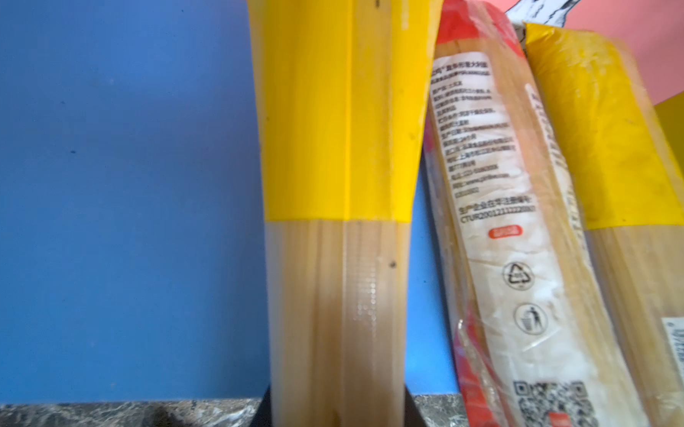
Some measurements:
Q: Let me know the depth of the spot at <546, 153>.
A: 5.2 inches.
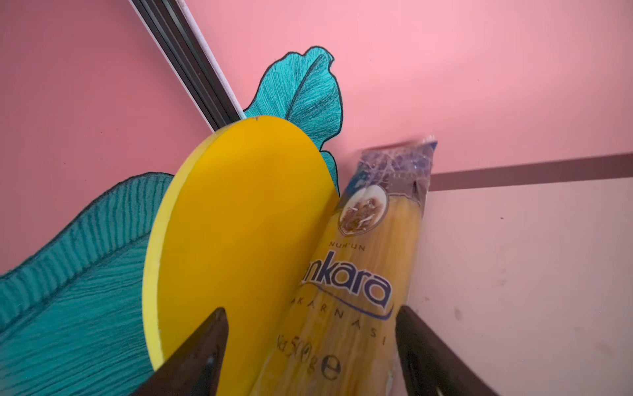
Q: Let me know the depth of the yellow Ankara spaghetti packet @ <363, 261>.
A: 5.9 inches.
